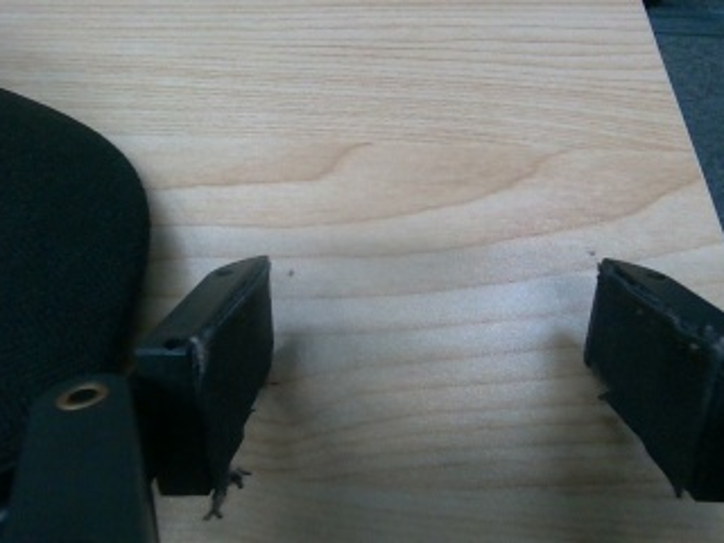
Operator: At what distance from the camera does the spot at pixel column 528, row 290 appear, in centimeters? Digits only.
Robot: 11.4
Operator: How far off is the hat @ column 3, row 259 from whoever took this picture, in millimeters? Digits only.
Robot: 98
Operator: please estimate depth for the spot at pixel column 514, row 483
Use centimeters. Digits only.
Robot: 9.4
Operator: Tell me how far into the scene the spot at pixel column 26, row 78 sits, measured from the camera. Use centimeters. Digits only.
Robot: 15.4
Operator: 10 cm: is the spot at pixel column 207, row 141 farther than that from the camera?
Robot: yes
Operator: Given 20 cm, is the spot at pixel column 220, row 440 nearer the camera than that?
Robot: yes
